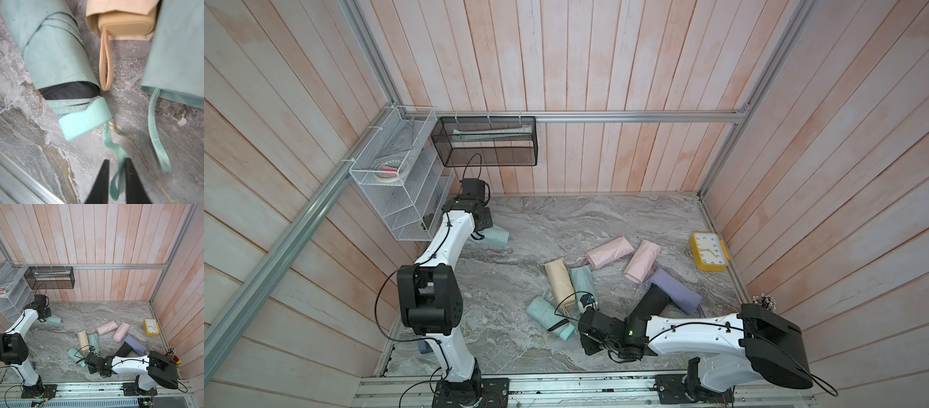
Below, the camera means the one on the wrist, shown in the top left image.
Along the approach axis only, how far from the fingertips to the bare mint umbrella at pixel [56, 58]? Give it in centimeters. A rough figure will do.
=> 4 cm
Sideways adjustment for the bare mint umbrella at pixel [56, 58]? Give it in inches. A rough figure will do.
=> left 2 in
